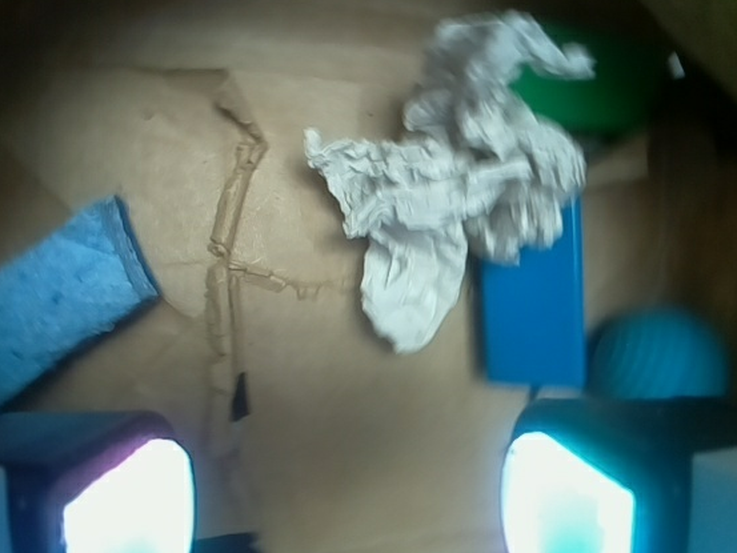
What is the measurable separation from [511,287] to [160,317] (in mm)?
110

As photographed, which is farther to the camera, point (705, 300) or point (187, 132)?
point (705, 300)

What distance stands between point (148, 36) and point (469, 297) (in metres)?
0.128

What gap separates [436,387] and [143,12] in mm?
146

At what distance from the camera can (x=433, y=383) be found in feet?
0.496

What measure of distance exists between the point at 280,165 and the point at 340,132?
0.022 meters

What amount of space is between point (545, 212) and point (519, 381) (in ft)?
0.192

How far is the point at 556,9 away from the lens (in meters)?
0.151

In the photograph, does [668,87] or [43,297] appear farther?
[668,87]

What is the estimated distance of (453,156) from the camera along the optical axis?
129 millimetres

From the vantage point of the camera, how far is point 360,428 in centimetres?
14.4

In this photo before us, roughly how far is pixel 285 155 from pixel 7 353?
92mm

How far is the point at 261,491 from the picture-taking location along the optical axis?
0.133m

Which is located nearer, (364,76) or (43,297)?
(43,297)

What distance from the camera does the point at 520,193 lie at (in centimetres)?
13.1

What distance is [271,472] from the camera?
0.134 meters

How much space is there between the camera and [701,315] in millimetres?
167

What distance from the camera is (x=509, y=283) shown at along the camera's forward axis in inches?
5.85

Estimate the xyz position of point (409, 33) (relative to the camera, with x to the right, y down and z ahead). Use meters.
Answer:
(0.014, -0.079, 0.143)

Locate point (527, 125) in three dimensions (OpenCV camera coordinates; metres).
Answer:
(0.043, -0.041, 0.123)

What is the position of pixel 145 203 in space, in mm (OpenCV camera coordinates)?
(-63, -21, 119)
